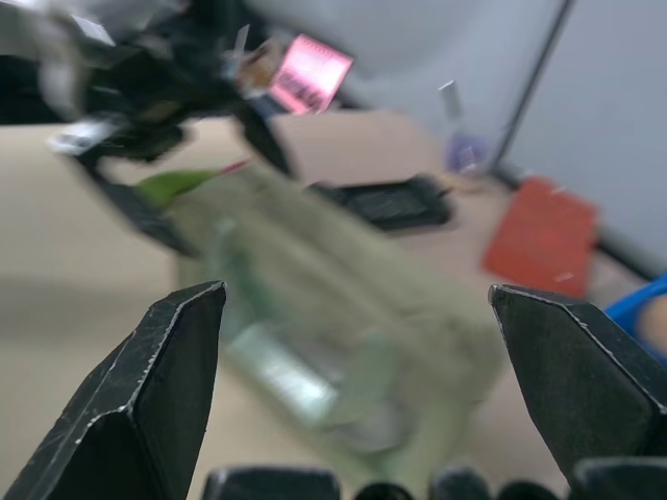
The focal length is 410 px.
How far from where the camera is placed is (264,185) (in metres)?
0.28

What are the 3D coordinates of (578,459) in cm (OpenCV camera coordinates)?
(4.4, 3.7, 7.0)

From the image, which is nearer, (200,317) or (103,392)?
(103,392)

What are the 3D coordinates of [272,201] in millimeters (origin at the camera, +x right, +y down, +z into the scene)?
(-37, -32, 279)

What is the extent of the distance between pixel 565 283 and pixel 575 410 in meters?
0.48

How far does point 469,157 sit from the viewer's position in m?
0.65

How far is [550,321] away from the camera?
7.9cm

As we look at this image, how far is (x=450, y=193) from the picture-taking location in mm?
656

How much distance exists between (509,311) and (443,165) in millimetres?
701

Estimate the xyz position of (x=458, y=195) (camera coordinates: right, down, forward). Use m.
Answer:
(0.208, -0.086, 0.656)

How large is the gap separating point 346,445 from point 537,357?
238 millimetres

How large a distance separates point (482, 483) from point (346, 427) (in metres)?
0.24

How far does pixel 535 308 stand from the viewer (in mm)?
85

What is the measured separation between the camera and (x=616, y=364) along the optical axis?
6.3 cm

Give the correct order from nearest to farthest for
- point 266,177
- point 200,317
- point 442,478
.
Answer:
point 442,478 → point 200,317 → point 266,177

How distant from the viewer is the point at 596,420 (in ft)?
0.22

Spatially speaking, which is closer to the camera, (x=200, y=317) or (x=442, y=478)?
(x=442, y=478)

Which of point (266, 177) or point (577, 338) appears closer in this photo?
point (577, 338)

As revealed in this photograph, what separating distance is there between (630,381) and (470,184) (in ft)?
2.16

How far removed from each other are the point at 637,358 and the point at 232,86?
0.812 feet

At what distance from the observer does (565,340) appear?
0.244 ft

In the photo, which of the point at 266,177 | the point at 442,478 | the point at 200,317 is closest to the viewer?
the point at 442,478

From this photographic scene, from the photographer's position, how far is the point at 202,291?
0.09 meters
